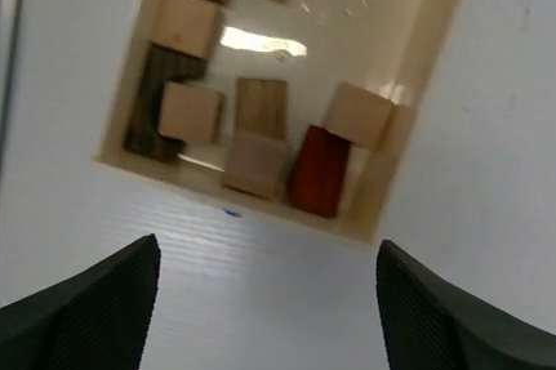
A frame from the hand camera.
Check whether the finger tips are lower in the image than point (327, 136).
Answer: Yes.
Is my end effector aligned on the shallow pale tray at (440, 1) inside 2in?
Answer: No
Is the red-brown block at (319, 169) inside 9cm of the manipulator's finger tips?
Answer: No
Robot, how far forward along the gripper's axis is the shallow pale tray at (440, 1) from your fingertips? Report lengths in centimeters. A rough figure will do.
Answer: 19cm along the approach axis.
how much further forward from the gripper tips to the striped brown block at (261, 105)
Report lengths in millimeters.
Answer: About 144mm, forward only.
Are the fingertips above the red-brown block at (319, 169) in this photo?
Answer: No.
